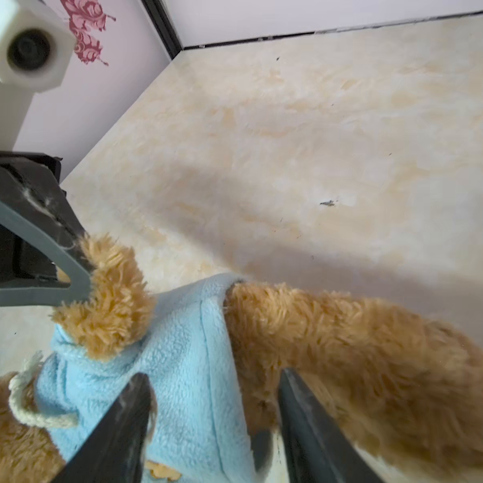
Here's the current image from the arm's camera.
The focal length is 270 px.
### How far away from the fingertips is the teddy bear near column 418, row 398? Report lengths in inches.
The gap between the jaw tips and the teddy bear near column 418, row 398 is about 3.0 in.

